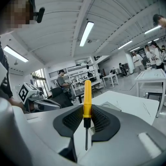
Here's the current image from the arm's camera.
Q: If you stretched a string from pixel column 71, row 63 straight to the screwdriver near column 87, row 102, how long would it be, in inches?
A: 311.1 inches
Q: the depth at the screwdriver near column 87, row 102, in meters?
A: 0.107 meters
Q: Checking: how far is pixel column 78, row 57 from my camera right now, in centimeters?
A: 333.6 centimeters
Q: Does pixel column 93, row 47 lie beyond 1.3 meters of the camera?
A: yep
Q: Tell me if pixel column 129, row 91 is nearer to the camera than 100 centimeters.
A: nope
